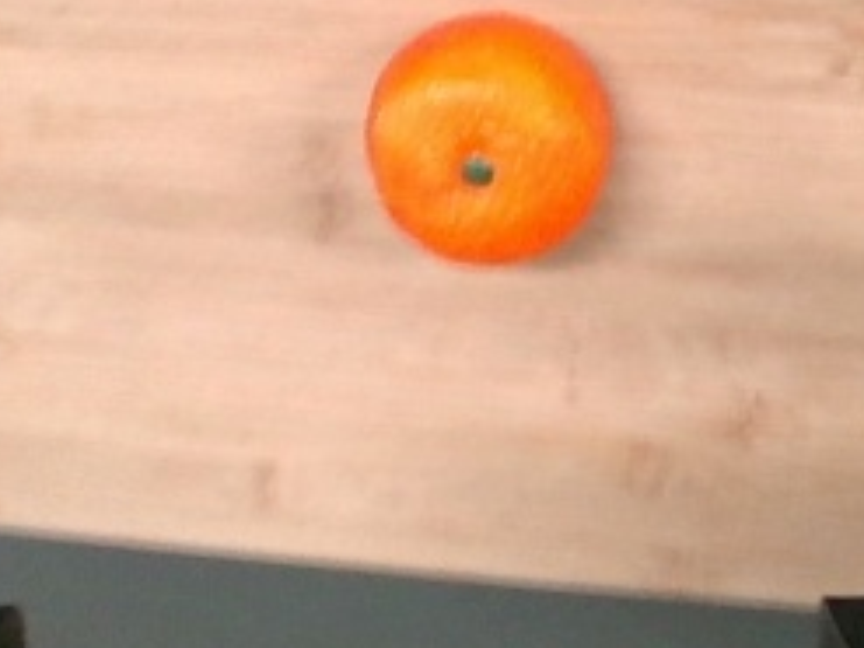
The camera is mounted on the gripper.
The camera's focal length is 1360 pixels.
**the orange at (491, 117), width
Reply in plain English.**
Maybe 0.065 metres.

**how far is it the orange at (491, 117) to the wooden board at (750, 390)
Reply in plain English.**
Straight line: 0.133 metres.

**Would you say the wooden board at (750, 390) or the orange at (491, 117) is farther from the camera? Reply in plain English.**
The more distant is the wooden board.

